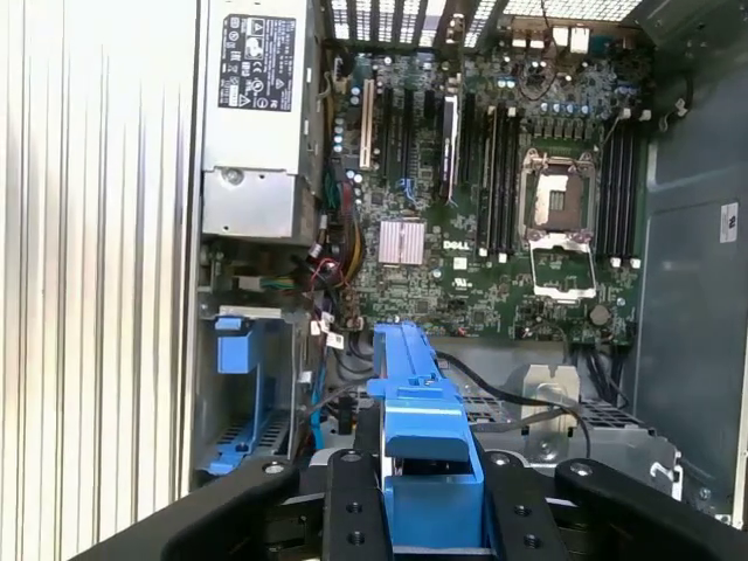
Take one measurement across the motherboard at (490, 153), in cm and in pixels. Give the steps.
Real span ≈ 28.9 cm
Endpoints: (483, 336), (495, 49)
Apparent span = √((495 - 483)² + (336 - 49)²) = 287 px
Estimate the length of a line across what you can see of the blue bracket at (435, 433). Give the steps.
Real span ≈ 1.9 cm
Endpoints: (383, 442), (469, 429)
Apparent span = √((469 - 383)² + (442 - 429)²) = 87 px
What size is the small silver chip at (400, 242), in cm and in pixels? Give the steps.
Real span ≈ 4.4 cm
Endpoints: (379, 241), (423, 244)
Apparent span = √((423 - 379)² + (244 - 241)²) = 44 px
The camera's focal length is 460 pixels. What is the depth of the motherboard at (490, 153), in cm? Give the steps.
Depth = focal length · real span / apparent span = 460 · 28.9 / 287 = 46.3 cm
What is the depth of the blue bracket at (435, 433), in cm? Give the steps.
Depth = focal length · real span / apparent span = 460 · 1.9 / 87 = 10.0 cm
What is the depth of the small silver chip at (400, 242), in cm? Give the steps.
Depth = focal length · real span / apparent span = 460 · 4.4 / 44 = 46.0 cm
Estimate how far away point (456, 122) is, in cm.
38.9
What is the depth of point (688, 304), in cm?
39.5
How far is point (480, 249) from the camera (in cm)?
44.7
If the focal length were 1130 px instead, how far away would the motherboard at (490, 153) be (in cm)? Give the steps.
Depth = focal length · real span / apparent span = 1130 · 28.9 / 287 = 113.8 cm
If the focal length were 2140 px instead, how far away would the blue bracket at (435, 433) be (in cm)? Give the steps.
Depth = focal length · real span / apparent span = 2140 · 1.9 / 87 = 46.7 cm
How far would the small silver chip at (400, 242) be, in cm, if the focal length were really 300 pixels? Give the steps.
Depth = focal length · real span / apparent span = 300 · 4.4 / 44 = 30.0 cm
